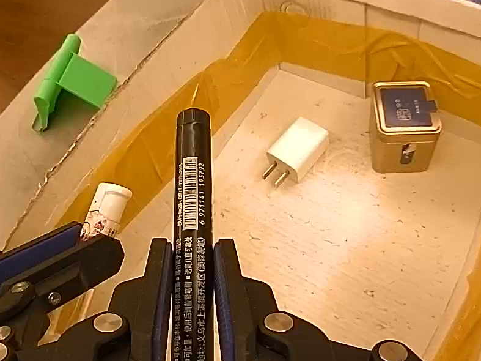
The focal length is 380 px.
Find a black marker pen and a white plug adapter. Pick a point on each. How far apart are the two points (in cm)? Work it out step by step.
Black marker pen: pixel (191, 227), depth ≈ 12.2 cm
White plug adapter: pixel (298, 148), depth ≈ 27.0 cm
Difference in the image plane ≈ 8.4 cm
Depth difference = 27.0 - 12.2 = 14.8 cm
Total distance = √(difference in the image plane² + depth difference²) = √(8.4² + 14.8²) = 17.0 cm
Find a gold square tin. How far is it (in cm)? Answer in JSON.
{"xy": [405, 136], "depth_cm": 21.7}
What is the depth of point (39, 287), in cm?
12.4
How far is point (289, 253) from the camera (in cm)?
25.1
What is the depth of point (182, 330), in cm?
10.4
